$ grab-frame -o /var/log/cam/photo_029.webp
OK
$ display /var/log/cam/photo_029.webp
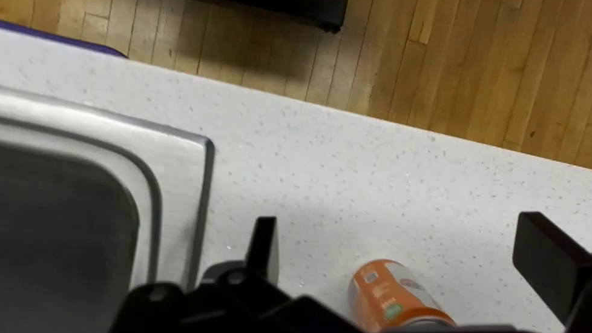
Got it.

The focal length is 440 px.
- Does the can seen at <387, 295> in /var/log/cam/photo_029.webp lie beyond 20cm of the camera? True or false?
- true
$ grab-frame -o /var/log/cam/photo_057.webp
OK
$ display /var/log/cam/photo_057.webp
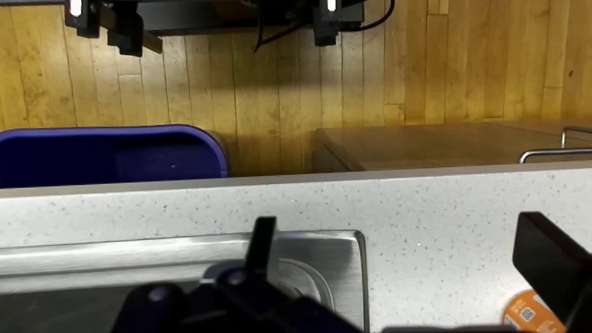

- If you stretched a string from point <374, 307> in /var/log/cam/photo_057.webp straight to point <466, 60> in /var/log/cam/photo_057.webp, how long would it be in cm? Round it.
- around 104cm
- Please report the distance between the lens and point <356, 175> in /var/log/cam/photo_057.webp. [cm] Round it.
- around 39cm
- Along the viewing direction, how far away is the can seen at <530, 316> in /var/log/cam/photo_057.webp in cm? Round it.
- around 39cm
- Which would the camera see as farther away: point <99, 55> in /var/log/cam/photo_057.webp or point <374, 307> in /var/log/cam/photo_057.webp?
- point <99, 55> in /var/log/cam/photo_057.webp
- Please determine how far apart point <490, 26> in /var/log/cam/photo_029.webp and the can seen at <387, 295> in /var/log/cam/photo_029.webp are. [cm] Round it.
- around 115cm
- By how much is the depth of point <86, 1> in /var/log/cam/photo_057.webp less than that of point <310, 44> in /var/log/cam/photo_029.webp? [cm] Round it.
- 83cm
